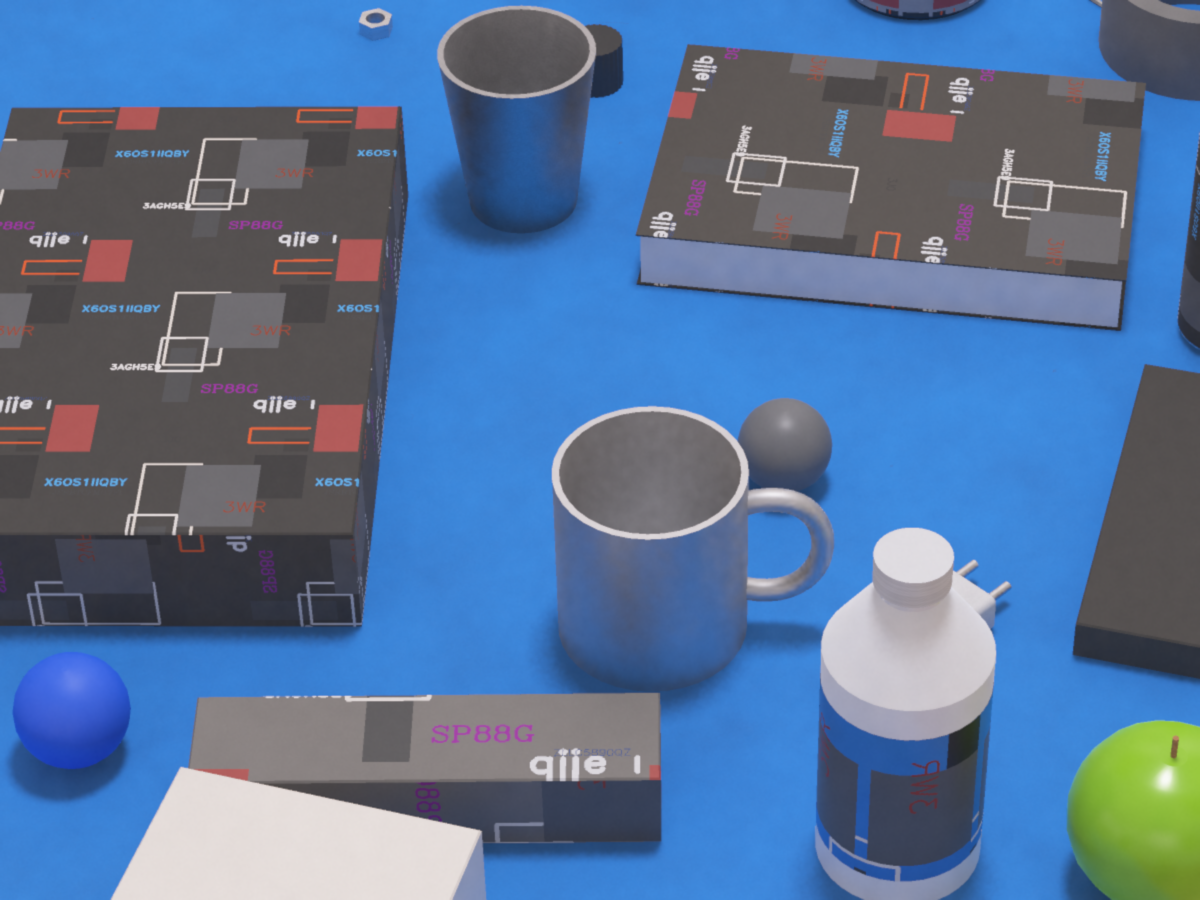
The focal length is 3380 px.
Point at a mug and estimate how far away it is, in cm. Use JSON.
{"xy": [671, 580], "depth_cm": 139.7}
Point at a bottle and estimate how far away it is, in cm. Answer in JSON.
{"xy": [904, 728], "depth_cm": 128.0}
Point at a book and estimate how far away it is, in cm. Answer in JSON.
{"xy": [895, 186], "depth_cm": 164.6}
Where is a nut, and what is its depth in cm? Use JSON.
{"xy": [375, 24], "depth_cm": 179.7}
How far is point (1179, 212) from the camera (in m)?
1.676
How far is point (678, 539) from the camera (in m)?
1.382
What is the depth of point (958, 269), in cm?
160.4
